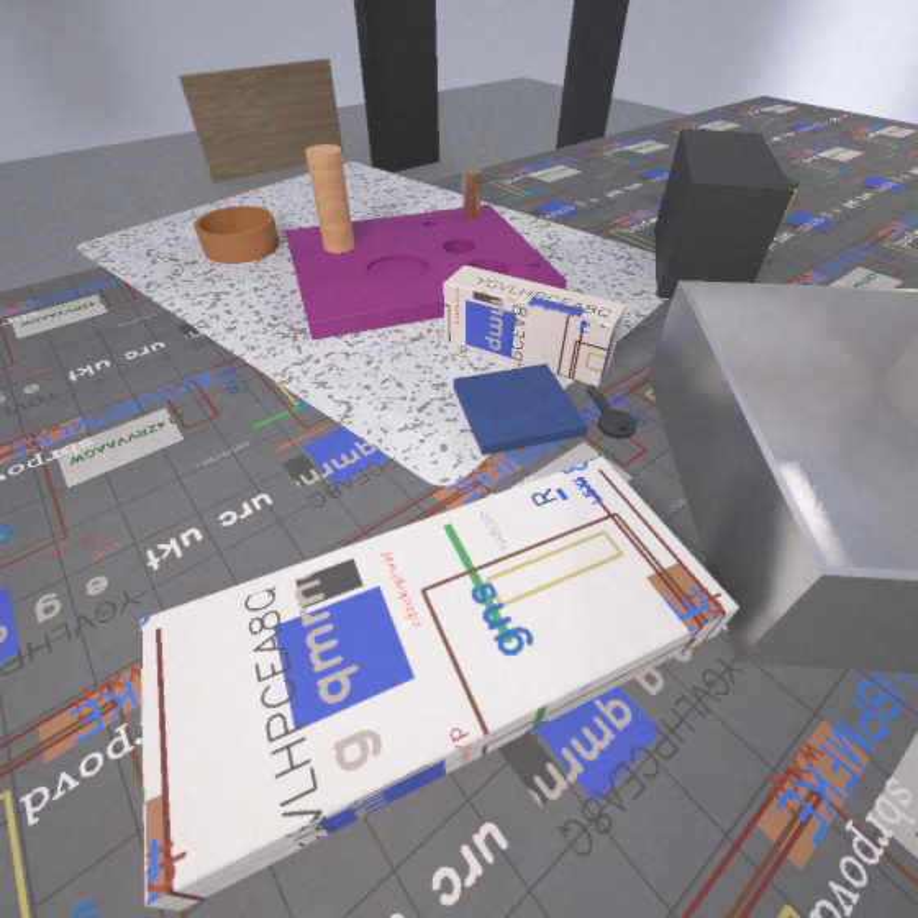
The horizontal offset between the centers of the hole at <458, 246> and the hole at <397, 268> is 2.4 in.
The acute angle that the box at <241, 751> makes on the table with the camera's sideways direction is 24°.
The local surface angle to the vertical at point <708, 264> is 0°.
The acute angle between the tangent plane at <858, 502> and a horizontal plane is 0°.
